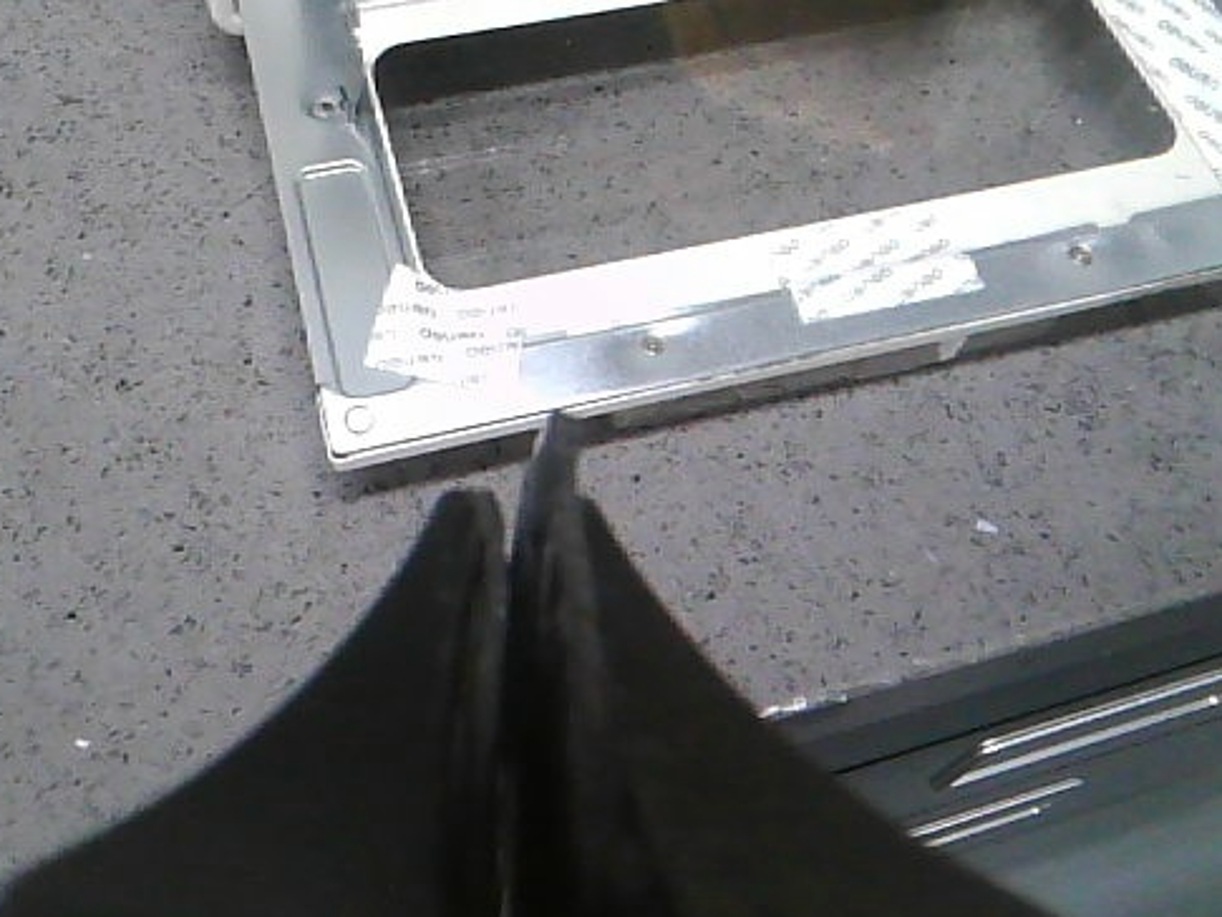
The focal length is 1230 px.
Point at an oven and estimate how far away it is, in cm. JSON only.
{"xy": [618, 64], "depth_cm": 40.6}
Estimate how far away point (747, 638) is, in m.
0.301
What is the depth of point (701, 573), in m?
0.310
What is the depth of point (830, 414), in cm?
33.7
